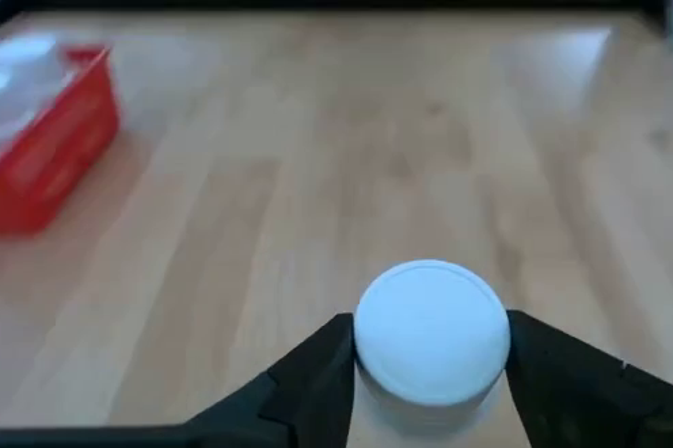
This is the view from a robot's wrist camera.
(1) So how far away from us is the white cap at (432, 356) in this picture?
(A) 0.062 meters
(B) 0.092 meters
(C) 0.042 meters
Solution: (B)
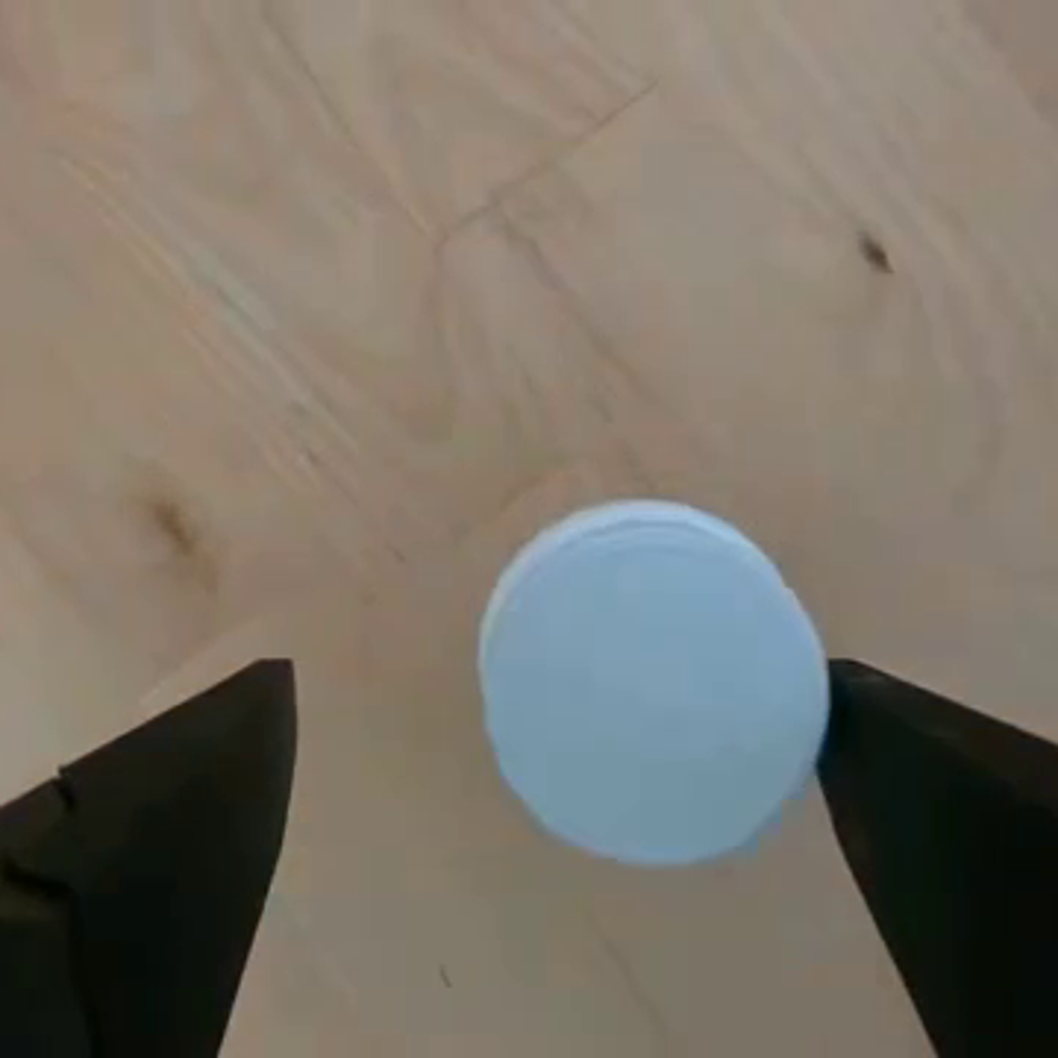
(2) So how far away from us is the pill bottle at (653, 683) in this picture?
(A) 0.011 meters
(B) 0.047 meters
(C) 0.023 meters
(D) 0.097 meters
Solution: (D)
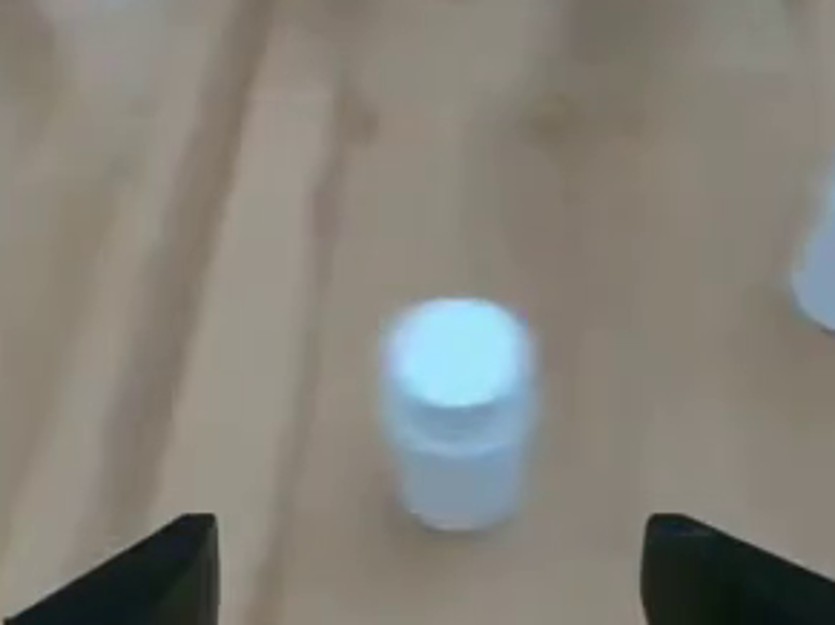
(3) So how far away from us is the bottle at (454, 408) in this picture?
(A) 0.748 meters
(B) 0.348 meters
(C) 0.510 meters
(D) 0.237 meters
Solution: (D)
